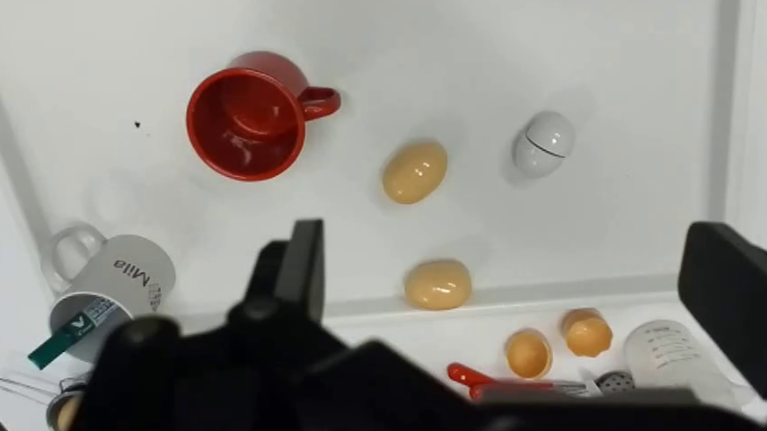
Question: I need the length of the brown egg seen at x=413, y=172. Use centimetres. Leave out the unit.
Answer: 6.3

Question: The brown egg seen at x=413, y=172 from the cup seen at x=126, y=276, distance in centimetres? Leave out the unit.
Answer: 27.9

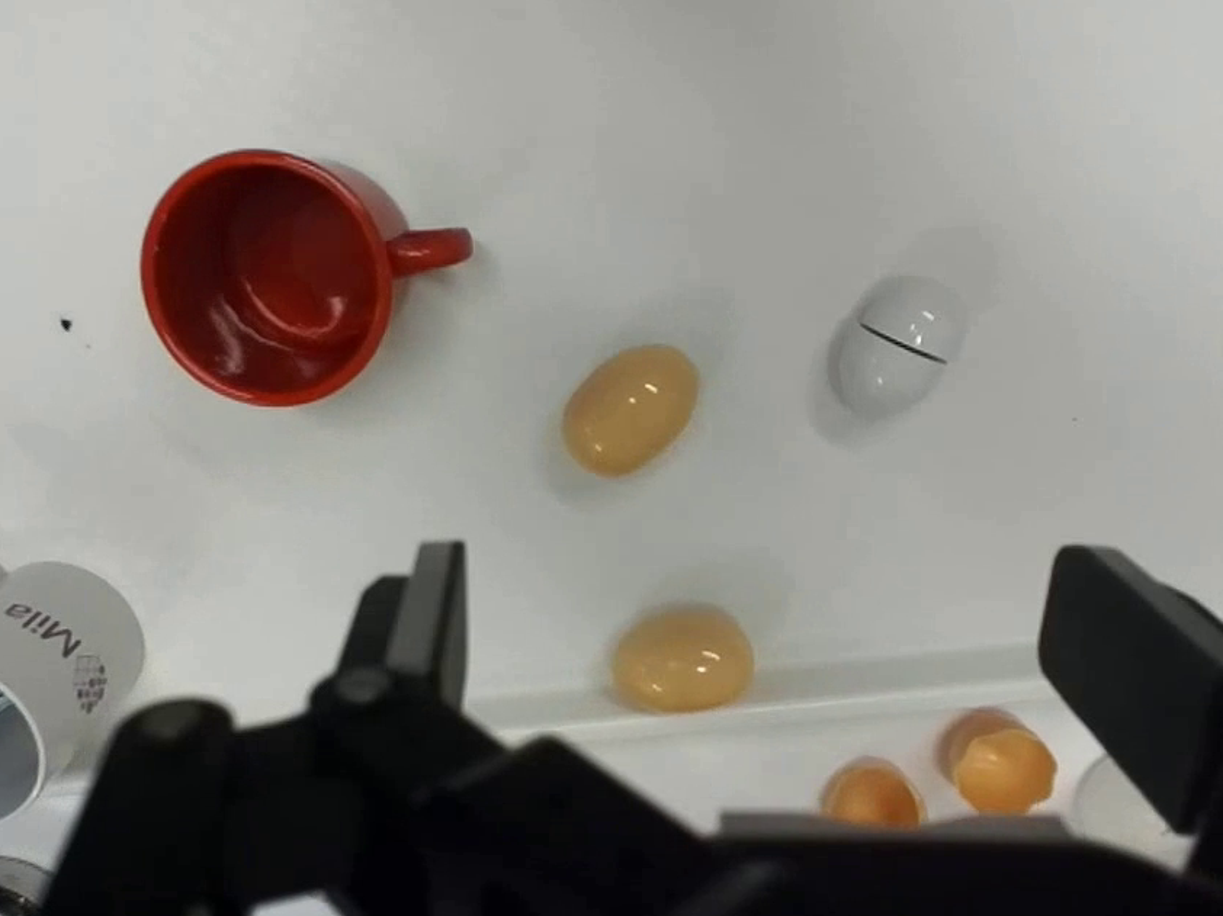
Question: The cup seen at x=42, y=633 from the brown egg seen at x=681, y=655, distance in centimetres? Leave out the unit.
Answer: 28.2

